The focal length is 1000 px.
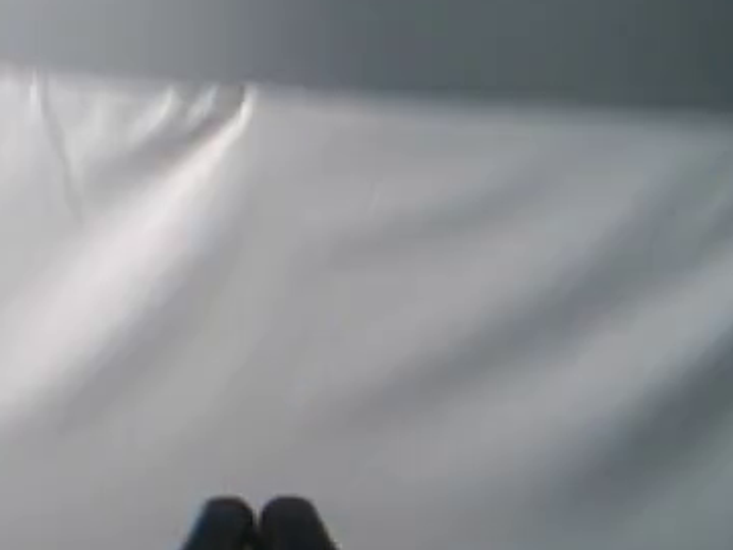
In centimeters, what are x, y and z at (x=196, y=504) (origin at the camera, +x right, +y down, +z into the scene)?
(-12.9, 17.5, 75.1)

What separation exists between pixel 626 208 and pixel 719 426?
0.659ft

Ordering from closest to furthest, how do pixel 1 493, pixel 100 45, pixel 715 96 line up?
1. pixel 1 493
2. pixel 100 45
3. pixel 715 96

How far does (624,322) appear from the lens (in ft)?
2.92

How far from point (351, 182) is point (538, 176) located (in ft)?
0.55

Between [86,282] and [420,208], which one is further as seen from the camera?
[420,208]

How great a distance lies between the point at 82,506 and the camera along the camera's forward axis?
729 millimetres

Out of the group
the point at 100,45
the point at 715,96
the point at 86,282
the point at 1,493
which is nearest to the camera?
the point at 1,493

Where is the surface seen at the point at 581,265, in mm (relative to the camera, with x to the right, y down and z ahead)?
(183, -7, 893)

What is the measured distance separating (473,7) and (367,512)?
1.532 feet

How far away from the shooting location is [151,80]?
0.85m

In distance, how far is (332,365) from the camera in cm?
80.9

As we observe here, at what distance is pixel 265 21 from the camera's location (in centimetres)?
90.0

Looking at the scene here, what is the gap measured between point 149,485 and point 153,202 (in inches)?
9.11

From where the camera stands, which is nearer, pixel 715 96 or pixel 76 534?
pixel 76 534

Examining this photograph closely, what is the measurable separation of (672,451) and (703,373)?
0.241ft

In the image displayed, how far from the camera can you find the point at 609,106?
3.107 ft

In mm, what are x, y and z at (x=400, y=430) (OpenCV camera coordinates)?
(27, 125, 809)

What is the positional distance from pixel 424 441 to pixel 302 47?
363 mm

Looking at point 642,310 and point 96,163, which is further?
point 642,310

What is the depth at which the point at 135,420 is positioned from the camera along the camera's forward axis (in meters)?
0.76

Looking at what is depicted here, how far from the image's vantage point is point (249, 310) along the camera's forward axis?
804mm

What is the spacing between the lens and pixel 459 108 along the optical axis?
0.90 metres
